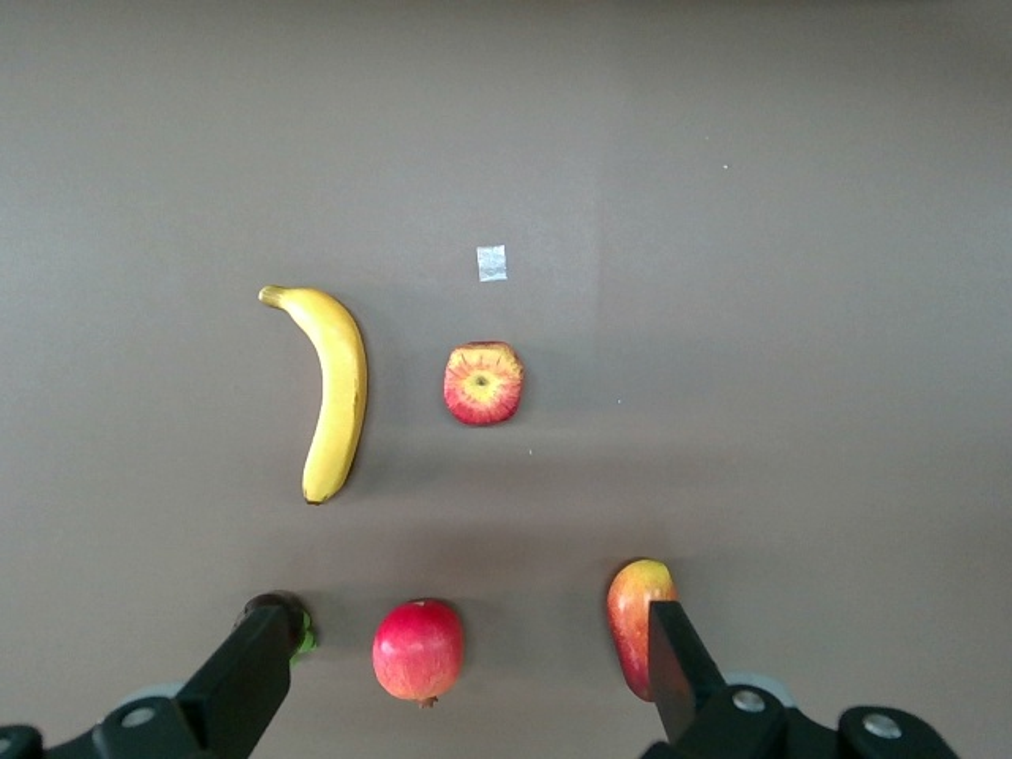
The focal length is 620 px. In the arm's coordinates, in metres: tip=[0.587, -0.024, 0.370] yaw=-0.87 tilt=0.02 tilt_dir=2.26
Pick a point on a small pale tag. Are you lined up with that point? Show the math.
Small pale tag: at (492, 263)
Going straight down, the gripper lands at: (509, 419)
Offset right in the image ≈ -0.012 m
Offset up in the image ≈ 0.136 m
Image right, in the arm's axes = (cos(yaw), sin(yaw)) = (cos(-0.87), sin(-0.87)) = (0.645, -0.764)
Image up, in the arm's axes = (-sin(yaw), cos(yaw)) = (0.764, 0.645)
Move = offset right × image right + offset up × image up = -0.012 × (0.645, -0.764) + 0.136 × (0.764, 0.645) = (0.096, 0.097) m
Goal = tip + move = (0.587, -0.024) + (0.096, 0.097) = (0.683, 0.073) m
Distance to move = √(0.096² + 0.097²) = 0.136 m
Lined up (within 0.02 m)? 0.136 ≥ 0.02, so no
